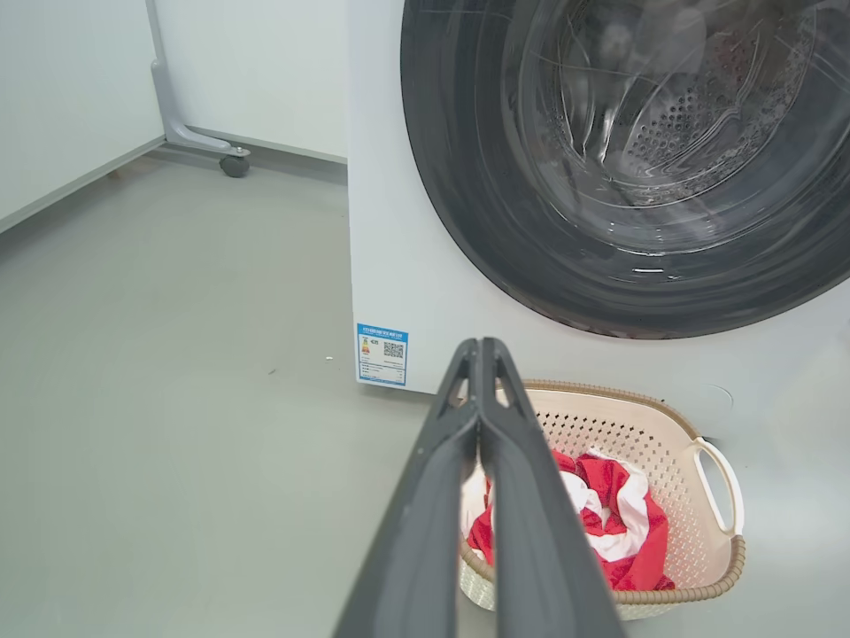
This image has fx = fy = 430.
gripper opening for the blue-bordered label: 73 mm
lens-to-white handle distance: 492 mm
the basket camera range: 557 mm
